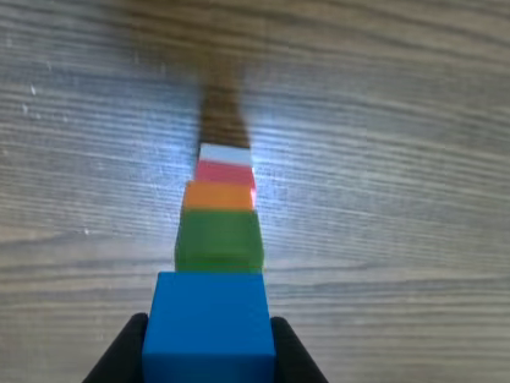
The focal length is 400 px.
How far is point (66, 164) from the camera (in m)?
0.214
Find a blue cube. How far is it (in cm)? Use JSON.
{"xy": [208, 350], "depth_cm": 7.6}
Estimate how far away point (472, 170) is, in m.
0.210
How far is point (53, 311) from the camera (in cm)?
26.1
